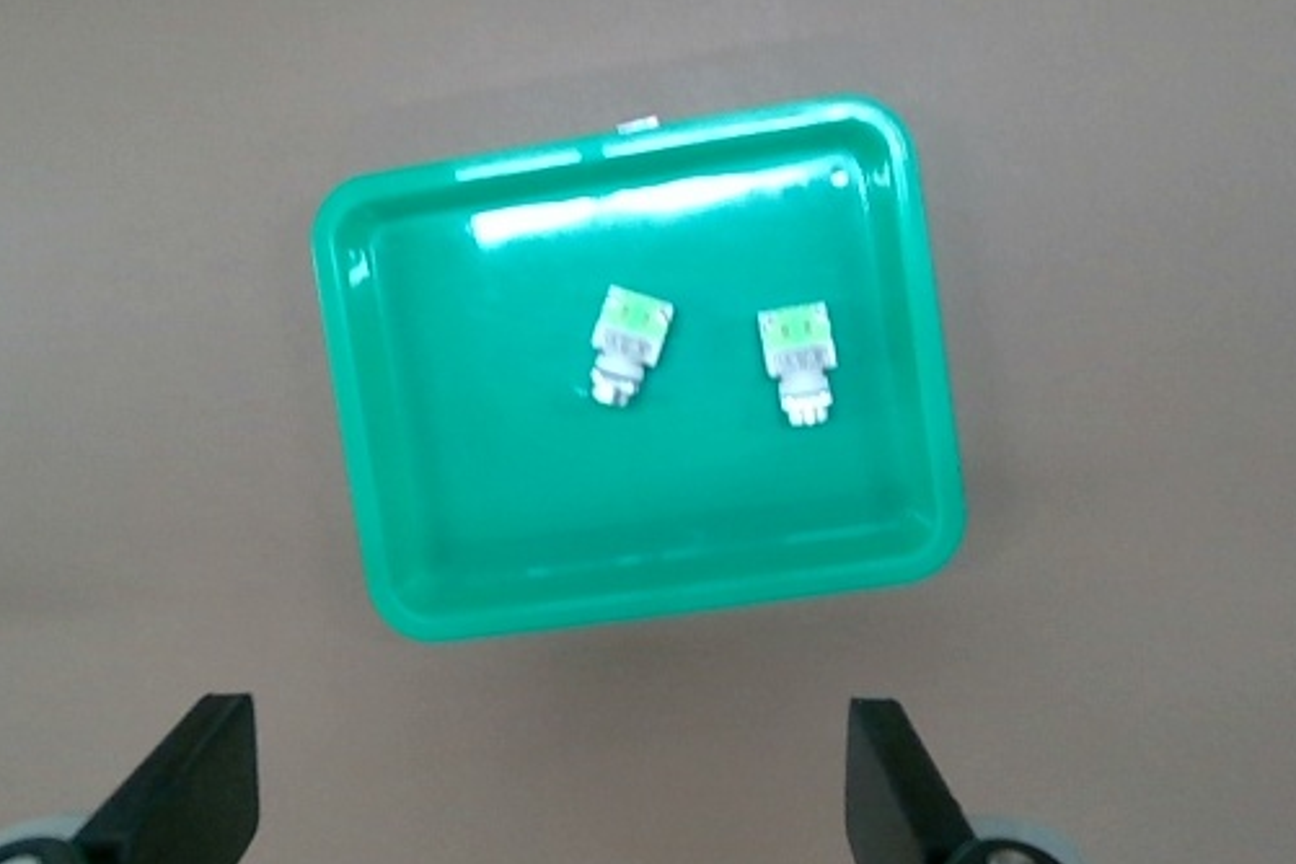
I'm wondering whether the green tray is less wide than 52 cm. Answer yes or no.
Yes
